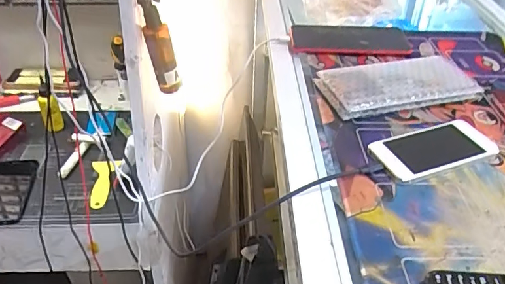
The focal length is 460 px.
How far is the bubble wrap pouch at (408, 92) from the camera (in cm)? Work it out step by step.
Edge pixels: (324, 96), (469, 76)
Actual span across the line of sight ~ 17.4 cm
Span in the image = sqrt((469 - 324)**2 + (96 - 76)**2) = 146 px
Depth = focal length * actual span / span in the image = 460 * 17.4 / 146 = 54.8 cm
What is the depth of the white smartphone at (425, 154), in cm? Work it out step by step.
Edge pixels: (381, 164), (487, 136)
Actual span across the line of sight ~ 10.9 cm
Span in the image = sqrt((487 - 381)**2 + (164 - 136)**2) = 110 px
Depth = focal length * actual span / span in the image = 460 * 10.9 / 110 = 45.6 cm
